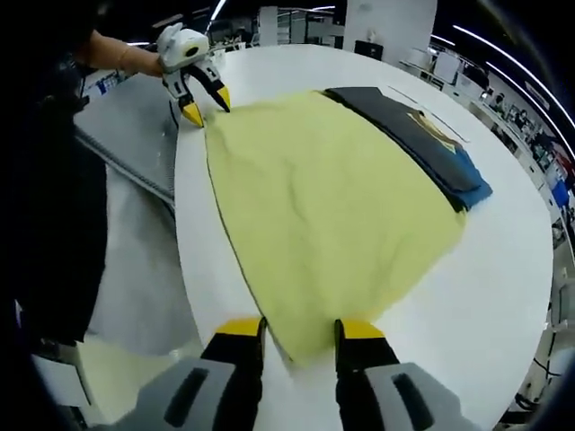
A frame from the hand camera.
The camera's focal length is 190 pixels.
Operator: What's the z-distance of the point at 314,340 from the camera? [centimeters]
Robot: about 11.0 cm
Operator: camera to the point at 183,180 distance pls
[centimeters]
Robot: about 18.0 cm
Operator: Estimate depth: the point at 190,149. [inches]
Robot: about 8.2 in
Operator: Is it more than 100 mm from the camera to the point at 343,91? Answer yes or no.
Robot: yes
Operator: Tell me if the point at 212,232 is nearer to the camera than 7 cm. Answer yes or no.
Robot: no
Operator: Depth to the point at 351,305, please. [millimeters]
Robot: about 122 mm
